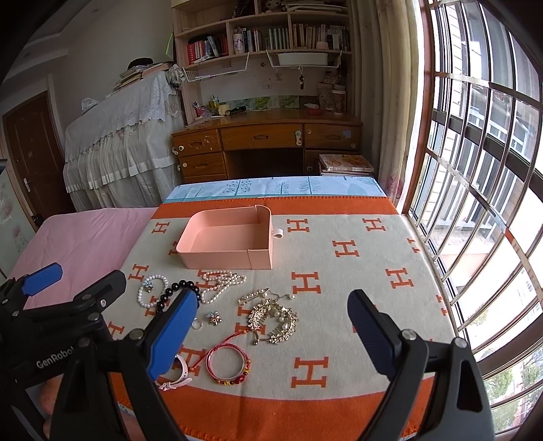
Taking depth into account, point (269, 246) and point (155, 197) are 137.3 centimetres apart.
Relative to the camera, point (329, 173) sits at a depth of 92.0 centimetres.
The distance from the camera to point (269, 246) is 34.7 centimetres.
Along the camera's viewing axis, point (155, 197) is 136.7 centimetres out.
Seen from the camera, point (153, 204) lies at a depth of 140.2 centimetres.
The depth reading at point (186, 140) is 115.2 centimetres.
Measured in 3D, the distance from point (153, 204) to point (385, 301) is 159.8 centimetres.
